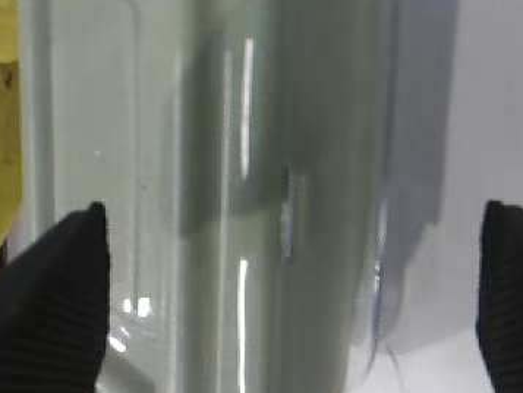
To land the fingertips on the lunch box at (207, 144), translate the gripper 1.5 centimetres left, 1.2 centimetres up and 1.7 centimetres forward.
